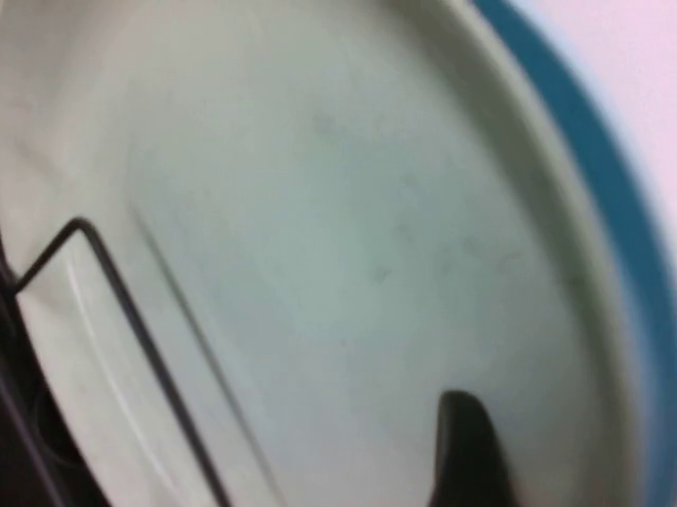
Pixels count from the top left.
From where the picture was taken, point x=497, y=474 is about 8.5 centimetres away.
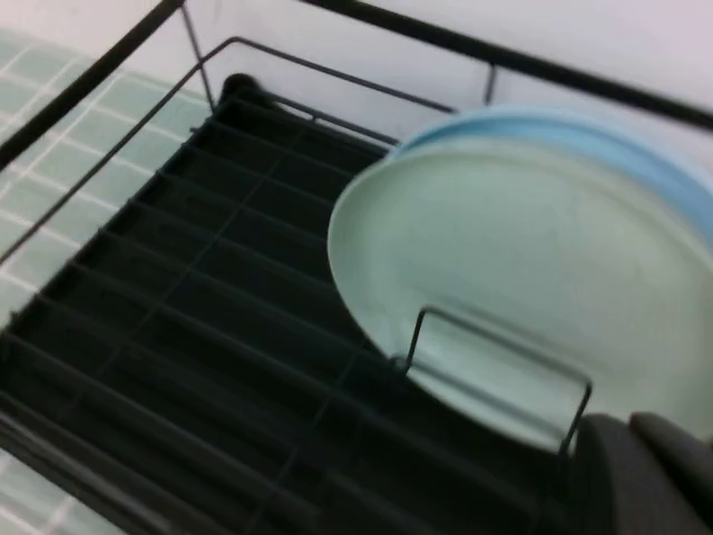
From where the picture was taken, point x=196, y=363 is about 41.2 centimetres away.
